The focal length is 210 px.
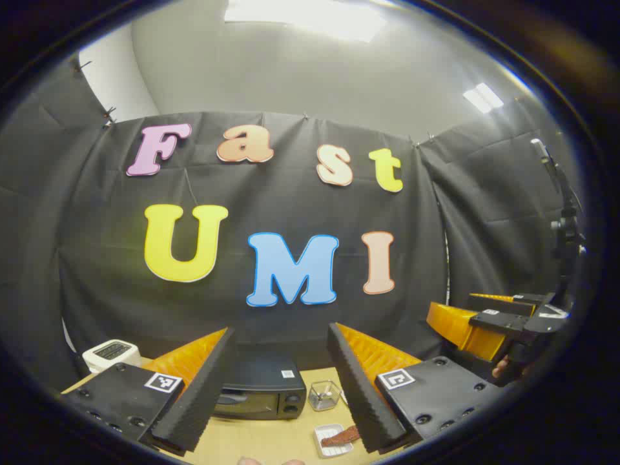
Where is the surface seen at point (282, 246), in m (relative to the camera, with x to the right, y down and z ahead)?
(-0.106, 0.062, 0.798)

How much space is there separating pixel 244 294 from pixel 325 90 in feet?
8.569

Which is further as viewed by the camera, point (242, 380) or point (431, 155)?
point (431, 155)

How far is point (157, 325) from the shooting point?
0.567 m

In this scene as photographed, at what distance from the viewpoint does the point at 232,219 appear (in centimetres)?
77.1

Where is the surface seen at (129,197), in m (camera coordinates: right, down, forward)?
(-0.779, -0.183, 0.638)

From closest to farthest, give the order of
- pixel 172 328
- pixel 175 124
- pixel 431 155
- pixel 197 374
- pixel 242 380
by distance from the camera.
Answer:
pixel 197 374
pixel 242 380
pixel 172 328
pixel 175 124
pixel 431 155

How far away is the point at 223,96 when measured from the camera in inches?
75.16

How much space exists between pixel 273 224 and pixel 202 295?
423mm

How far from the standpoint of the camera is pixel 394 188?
3.346 feet

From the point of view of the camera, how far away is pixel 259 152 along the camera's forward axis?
0.847 meters

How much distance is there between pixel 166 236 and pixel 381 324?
1.033 meters

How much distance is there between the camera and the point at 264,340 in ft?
2.272

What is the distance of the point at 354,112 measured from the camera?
2.267m

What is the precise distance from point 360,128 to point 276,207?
814mm

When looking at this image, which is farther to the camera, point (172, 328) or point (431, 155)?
point (431, 155)

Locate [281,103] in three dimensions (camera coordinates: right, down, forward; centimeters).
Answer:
(-28.5, -185.9, 213.2)

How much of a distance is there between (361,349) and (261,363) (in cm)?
56.4

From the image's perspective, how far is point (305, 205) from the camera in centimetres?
86.3

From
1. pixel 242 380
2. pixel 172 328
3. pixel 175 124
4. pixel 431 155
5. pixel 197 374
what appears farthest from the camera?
pixel 431 155

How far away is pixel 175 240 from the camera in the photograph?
0.678 meters

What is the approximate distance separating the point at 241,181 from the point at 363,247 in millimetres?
617

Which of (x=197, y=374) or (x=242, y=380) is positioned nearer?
(x=197, y=374)
